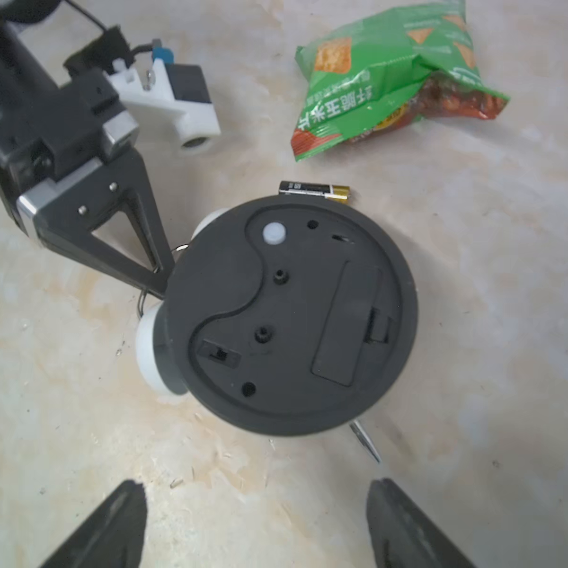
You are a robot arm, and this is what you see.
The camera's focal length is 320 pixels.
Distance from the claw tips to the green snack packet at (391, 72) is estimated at 20.7 centimetres.
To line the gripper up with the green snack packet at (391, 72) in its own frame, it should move 7.5 centimetres right and 11.6 centimetres up.
